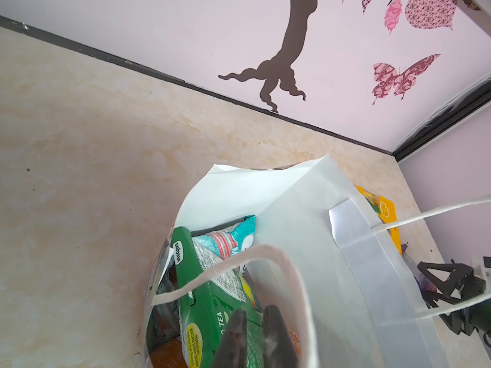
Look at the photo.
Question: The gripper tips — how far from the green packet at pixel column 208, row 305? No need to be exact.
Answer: 4in

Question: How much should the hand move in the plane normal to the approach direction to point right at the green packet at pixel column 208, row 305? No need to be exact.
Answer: left: 1in / down: 3in

